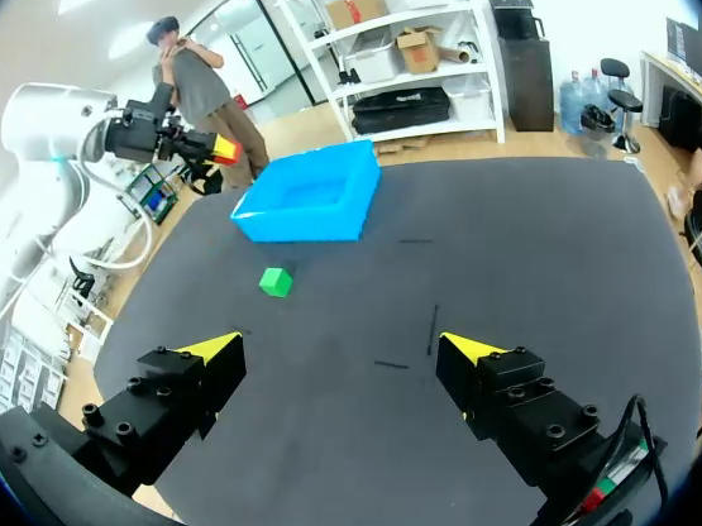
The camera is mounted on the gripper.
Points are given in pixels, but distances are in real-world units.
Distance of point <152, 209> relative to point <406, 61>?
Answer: 346.4 cm
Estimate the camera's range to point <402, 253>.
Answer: 34.3 cm
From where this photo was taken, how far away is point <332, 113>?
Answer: 280.0 cm
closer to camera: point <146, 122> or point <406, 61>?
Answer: point <146, 122>
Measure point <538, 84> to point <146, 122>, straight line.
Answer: 194.6 cm
